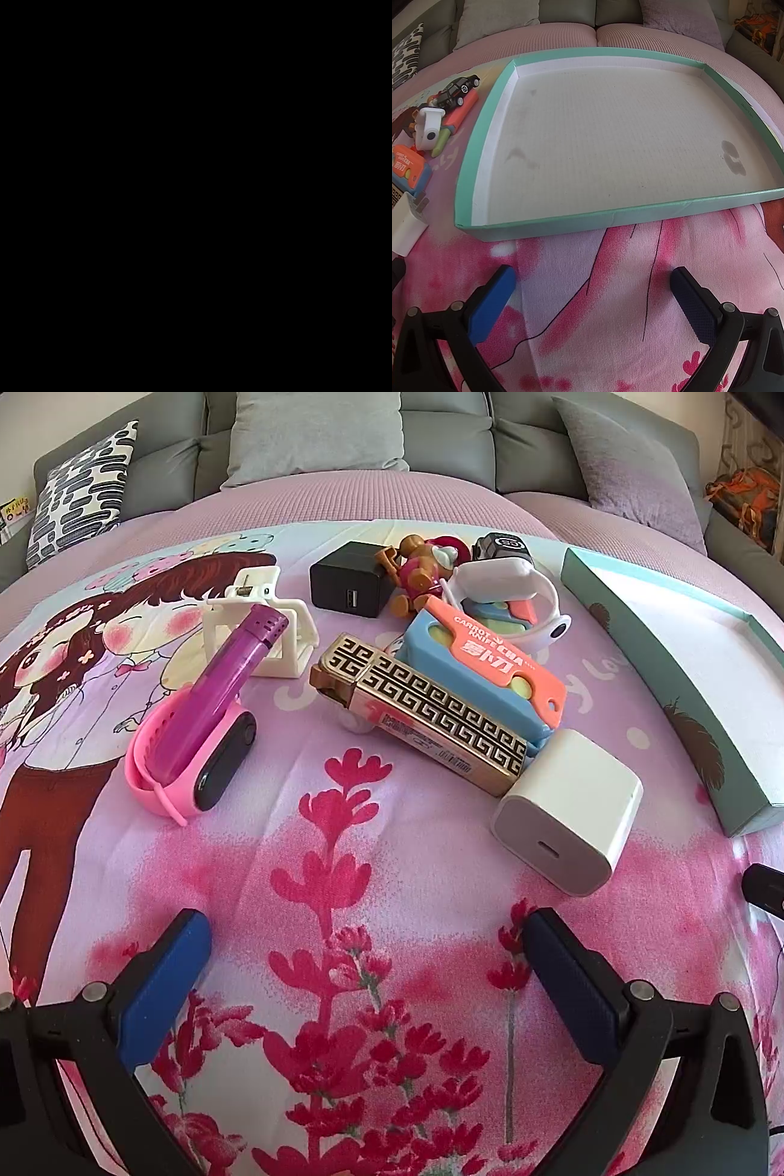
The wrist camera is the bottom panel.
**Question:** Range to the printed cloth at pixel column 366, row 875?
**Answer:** 10.9 cm.

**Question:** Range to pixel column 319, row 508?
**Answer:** 37.7 cm.

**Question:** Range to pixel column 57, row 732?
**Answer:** 14.4 cm.

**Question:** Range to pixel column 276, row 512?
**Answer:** 37.9 cm.

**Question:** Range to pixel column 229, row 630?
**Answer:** 15.8 cm.

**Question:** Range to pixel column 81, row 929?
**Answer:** 8.9 cm.

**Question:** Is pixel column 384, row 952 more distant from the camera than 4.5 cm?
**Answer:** Yes.

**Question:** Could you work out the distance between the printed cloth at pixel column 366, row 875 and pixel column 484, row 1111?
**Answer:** 7.9 cm.

